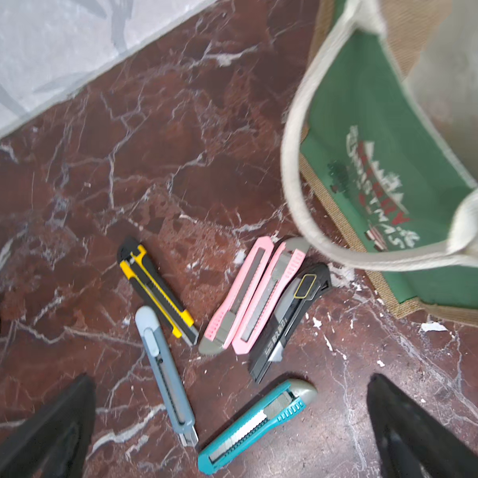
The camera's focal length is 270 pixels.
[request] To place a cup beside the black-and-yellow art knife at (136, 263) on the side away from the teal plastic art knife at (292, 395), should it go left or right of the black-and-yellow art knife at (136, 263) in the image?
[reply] Left
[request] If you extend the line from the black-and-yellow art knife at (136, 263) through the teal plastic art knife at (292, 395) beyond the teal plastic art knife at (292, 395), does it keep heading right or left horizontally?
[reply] Right
